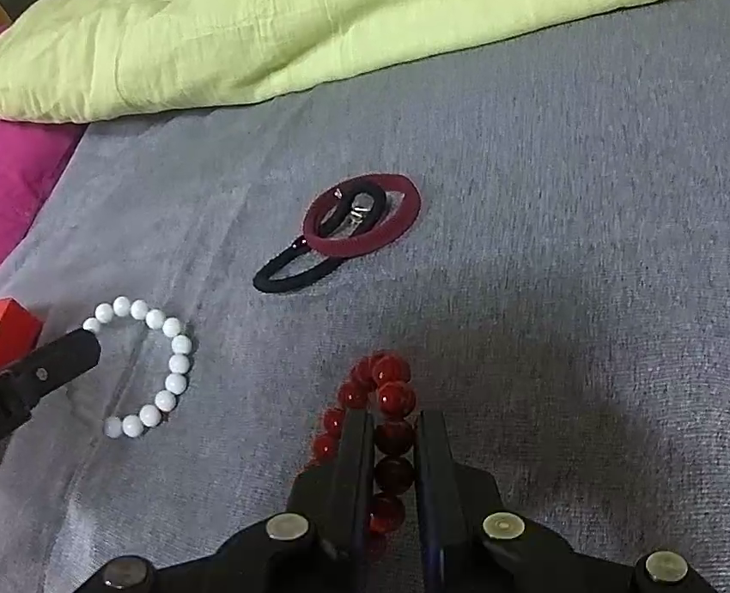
the point at [260, 283] distance from viewpoint (cm)	23
the point at [528, 87] depth (from camera) (cm)	25
the point at [506, 77] camera distance (cm)	26
the point at [483, 76]/the point at [574, 479] closer to camera	point at [574, 479]
the point at [367, 249] observed depth (cm)	21
